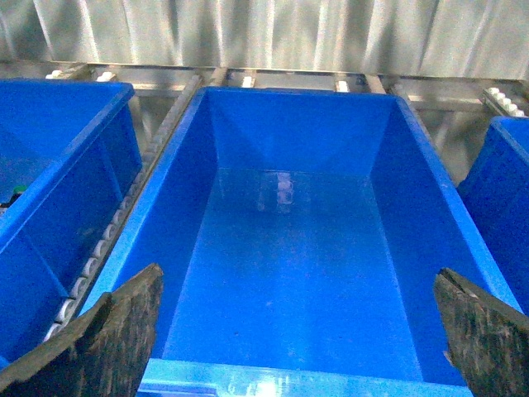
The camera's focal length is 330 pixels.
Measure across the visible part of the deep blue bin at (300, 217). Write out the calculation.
Real size ≈ 36.1 cm
Edge pixels: (118, 241), (484, 242)
Size in the image = sqrt((484 - 118)^2 + (242 - 241)^2) = 366 px
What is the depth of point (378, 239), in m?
0.56
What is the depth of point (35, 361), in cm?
6.2
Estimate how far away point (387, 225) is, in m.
0.56
